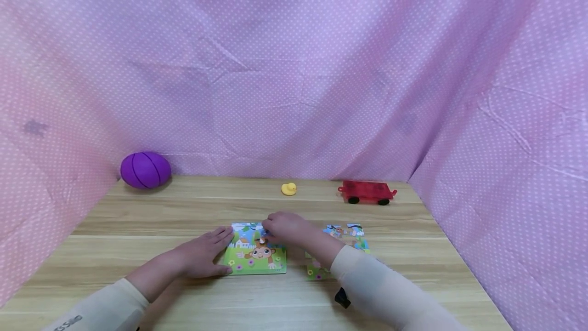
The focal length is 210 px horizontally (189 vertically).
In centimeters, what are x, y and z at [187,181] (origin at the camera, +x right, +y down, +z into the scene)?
(-36.4, 5.6, 71.0)

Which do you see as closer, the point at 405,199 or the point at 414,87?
the point at 414,87

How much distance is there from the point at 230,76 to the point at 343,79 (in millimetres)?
297

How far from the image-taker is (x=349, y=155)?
70.7 centimetres

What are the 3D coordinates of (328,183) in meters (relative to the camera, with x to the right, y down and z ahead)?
(0.112, 0.070, 0.761)

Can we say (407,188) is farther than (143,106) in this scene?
Yes

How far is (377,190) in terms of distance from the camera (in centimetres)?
70.1

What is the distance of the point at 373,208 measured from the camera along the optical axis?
68.1 cm

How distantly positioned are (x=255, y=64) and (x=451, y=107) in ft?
1.906

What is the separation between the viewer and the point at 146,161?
59.2 cm

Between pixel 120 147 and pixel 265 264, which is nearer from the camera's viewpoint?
pixel 265 264

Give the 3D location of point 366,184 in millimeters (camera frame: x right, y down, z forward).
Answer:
(236, 70, 720)

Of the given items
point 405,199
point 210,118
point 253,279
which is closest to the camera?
point 253,279

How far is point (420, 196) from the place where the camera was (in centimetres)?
73.7

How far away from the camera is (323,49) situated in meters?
0.502

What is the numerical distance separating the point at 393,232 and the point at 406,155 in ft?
0.948

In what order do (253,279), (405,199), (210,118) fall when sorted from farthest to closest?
(405,199)
(210,118)
(253,279)

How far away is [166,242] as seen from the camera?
0.504 meters

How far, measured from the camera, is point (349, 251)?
16.26 inches

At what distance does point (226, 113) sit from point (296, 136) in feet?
0.720

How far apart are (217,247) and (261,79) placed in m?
0.479

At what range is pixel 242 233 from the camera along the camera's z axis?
1.852 ft

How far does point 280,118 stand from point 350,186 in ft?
1.101
